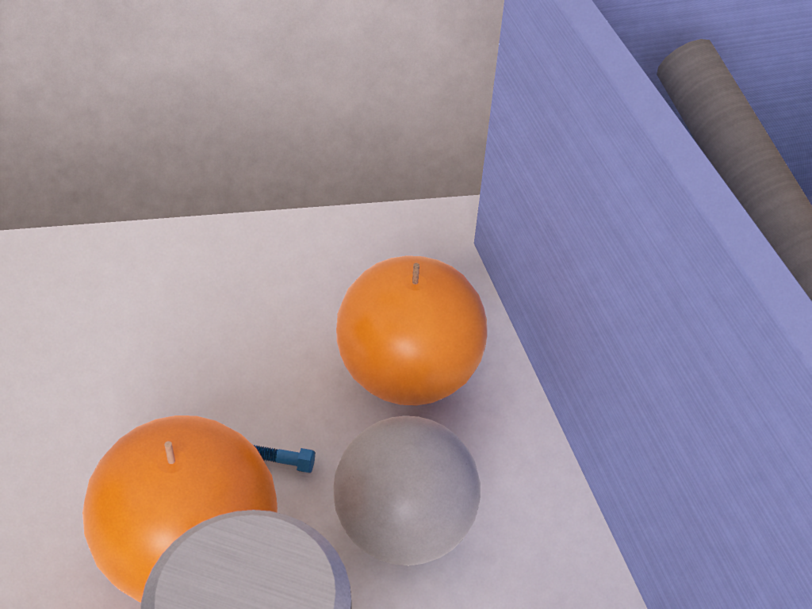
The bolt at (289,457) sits 0.451 meters from the camera.
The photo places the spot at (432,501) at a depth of 0.391 meters.
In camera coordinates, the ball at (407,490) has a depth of 0.390 meters.
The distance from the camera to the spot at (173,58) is 0.751 meters.
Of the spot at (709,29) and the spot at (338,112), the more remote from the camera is the spot at (338,112).
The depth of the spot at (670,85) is 0.434 meters.
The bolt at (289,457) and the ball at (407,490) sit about 0.078 meters from each other.
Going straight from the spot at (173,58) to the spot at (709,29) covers 0.407 meters.
